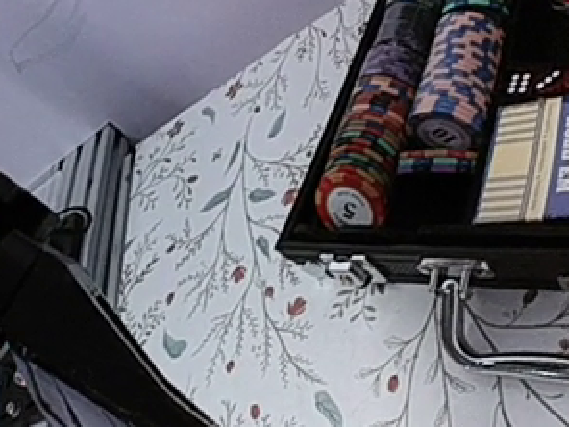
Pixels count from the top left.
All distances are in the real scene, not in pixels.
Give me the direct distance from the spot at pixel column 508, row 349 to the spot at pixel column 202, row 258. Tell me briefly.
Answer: Roughly 221 mm.
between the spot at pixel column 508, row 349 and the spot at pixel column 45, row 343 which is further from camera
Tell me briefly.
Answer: It's the spot at pixel column 508, row 349.
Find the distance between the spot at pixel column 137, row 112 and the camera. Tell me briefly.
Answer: It's roughly 634 mm from the lens.
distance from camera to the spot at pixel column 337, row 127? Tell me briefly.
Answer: Roughly 345 mm from the viewpoint.
